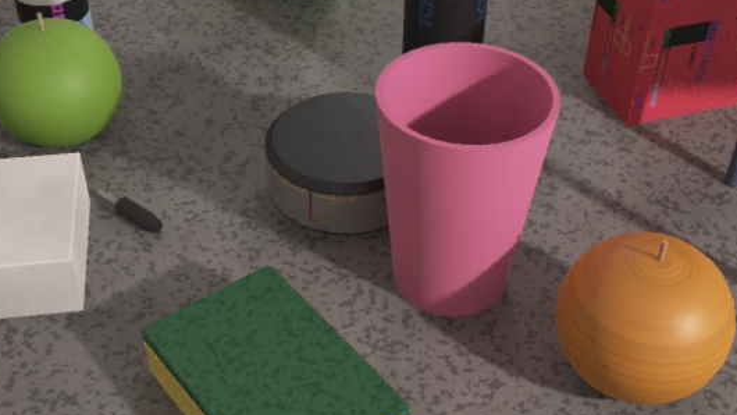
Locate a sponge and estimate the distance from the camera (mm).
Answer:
(276, 385), 429 mm

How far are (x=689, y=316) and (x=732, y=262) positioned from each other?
4.94 inches

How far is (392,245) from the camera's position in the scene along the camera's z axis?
0.493m

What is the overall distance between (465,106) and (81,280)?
0.200m

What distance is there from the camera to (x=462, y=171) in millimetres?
426

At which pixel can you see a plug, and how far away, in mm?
[132,212], 536 mm

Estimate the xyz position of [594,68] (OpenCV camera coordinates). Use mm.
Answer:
(136, -83, 636)

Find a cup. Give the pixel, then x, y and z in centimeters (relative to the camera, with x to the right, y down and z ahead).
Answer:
[456, 185], at (3.6, -0.9, 43.2)

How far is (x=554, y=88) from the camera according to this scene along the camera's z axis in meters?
0.449

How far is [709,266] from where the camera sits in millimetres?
436

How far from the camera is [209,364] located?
437 mm

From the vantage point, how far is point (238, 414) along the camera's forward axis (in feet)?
1.371

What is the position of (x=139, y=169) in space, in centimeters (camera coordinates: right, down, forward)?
(-12.6, -2.1, 57.6)

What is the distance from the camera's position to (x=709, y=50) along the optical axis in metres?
0.594

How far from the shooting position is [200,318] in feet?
1.498
